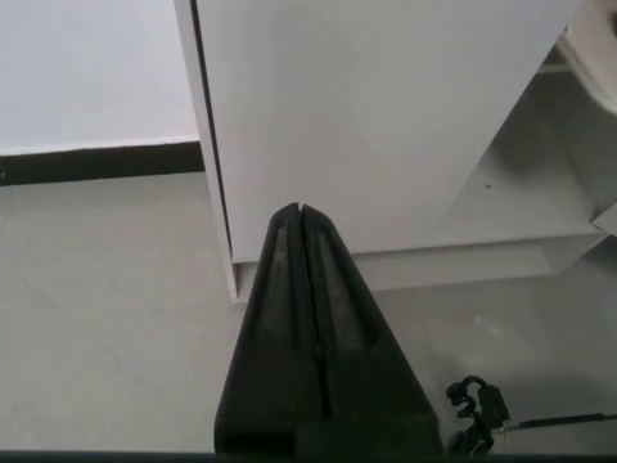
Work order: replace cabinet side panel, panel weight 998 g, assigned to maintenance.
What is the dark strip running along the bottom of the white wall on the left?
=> It looks like a baseboard.
Which is further off, the surface at column 458, row 214 or the surface at column 516, row 248?
=> the surface at column 516, row 248
Depth estimate for the grey tiled floor near column 10, row 322, please.
=> 0.483m
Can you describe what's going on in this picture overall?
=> The view looks down past a black gripper at a pale grey floor, with a plain white cabinet standing ahead beside a white wall with a dark baseboard. On the right, the cabinet has an open section with shelves. A small black object with a thin dark rod lies near the bottom right.
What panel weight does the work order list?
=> The work order lists a panel weight of 998 g.
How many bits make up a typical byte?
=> Eight bits
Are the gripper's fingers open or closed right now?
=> The gripper looks closed, with its two fingers together.
